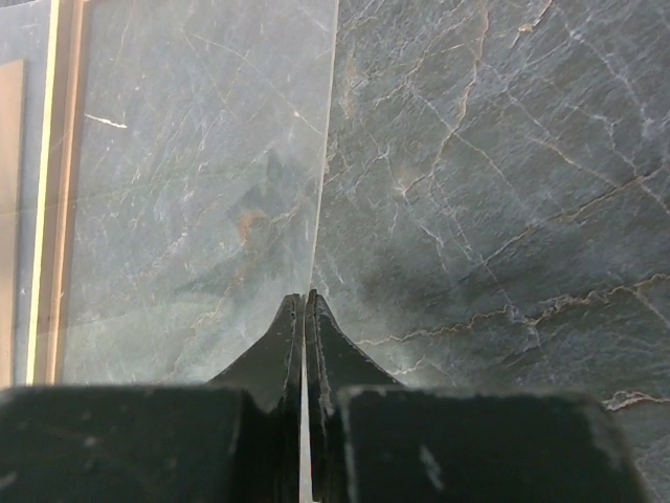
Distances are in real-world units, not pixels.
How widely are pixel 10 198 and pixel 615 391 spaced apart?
0.50m

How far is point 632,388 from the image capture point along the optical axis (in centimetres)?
11.6

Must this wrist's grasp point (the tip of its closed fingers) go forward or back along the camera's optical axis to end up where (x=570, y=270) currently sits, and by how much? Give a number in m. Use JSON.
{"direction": "back", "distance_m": 0.025}

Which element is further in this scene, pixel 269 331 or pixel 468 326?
pixel 468 326

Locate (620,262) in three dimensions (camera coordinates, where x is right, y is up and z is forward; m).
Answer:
(0.072, -0.003, 0.117)

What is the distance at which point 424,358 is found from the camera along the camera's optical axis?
5.95 inches

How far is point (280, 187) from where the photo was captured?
193 millimetres

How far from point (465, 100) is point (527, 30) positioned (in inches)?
0.94

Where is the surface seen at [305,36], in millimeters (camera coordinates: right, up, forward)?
(-12, 87, 183)

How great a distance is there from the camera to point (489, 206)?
0.452ft

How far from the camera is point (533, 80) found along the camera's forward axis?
130mm

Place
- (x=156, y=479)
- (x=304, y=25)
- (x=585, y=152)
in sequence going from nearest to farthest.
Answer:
(x=156, y=479), (x=585, y=152), (x=304, y=25)

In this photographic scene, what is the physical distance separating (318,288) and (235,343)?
0.06 metres

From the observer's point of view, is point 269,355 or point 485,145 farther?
point 485,145

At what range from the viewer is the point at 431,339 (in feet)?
0.49

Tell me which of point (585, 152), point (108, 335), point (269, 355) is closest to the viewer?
point (269, 355)

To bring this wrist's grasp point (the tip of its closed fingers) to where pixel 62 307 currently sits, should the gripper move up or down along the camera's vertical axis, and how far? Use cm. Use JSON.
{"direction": "down", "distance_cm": 2.7}

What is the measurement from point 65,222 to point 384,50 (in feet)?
0.93

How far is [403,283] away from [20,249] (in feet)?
1.32

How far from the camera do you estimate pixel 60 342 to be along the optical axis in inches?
13.56

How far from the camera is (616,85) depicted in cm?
11.8

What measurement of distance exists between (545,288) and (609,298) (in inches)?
0.60

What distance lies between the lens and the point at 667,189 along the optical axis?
4.39 inches

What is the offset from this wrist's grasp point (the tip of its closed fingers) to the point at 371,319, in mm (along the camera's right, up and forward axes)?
(23, -7, 15)

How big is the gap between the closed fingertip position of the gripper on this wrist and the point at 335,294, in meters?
0.03

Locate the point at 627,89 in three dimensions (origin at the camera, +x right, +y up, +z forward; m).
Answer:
(0.073, 0.040, 0.116)
